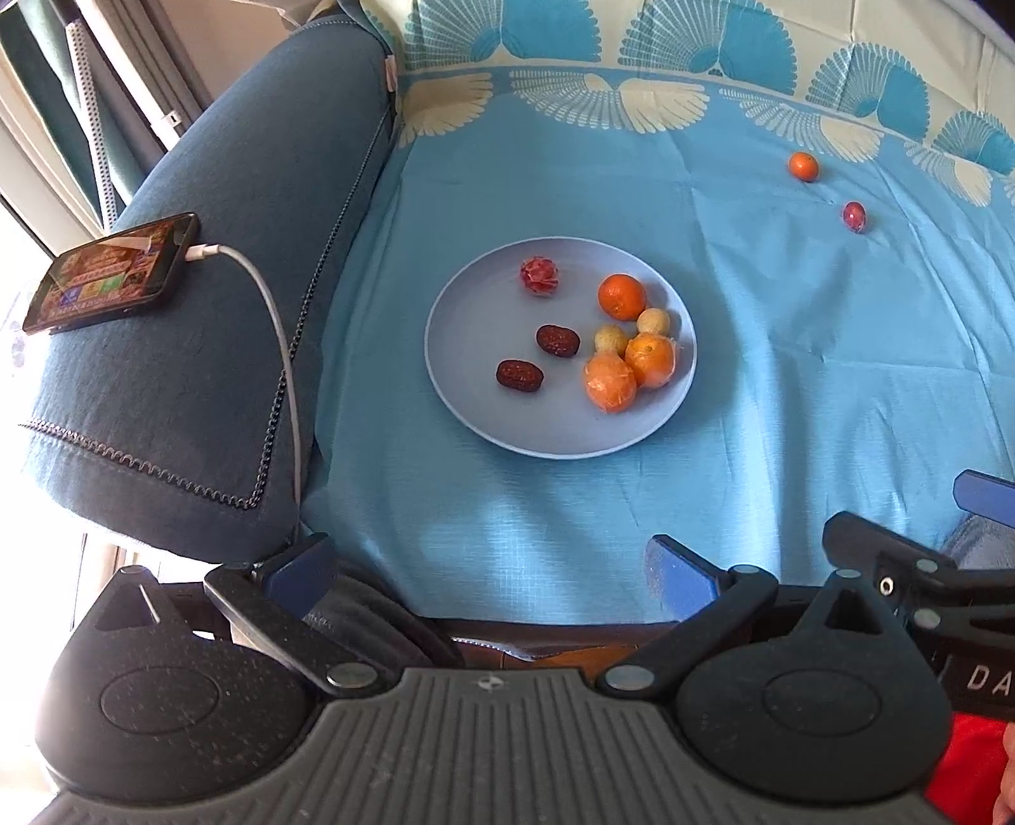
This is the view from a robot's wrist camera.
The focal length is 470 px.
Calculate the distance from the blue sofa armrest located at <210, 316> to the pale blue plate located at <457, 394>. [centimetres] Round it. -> 18 centimetres
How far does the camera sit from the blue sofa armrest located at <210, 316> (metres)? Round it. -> 0.25 metres
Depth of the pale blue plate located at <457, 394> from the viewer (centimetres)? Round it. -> 33 centimetres
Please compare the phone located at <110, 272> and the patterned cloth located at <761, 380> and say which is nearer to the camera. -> the phone
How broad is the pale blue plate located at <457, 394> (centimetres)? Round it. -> 20 centimetres
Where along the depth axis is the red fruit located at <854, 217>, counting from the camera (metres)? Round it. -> 0.36 metres
